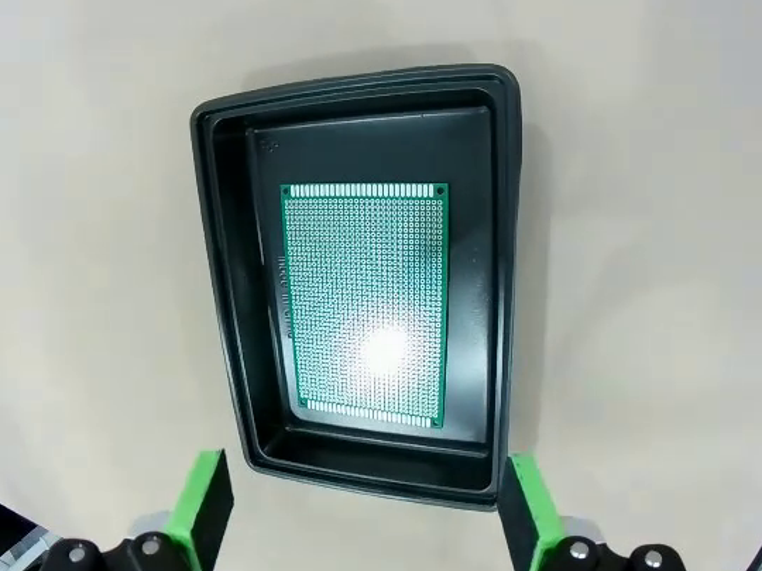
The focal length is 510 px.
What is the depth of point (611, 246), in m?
0.193
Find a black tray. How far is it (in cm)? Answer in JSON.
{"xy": [440, 123], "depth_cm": 19.9}
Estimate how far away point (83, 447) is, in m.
0.375
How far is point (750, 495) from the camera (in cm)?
20.2
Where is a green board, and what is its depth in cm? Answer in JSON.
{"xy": [366, 246], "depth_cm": 23.0}
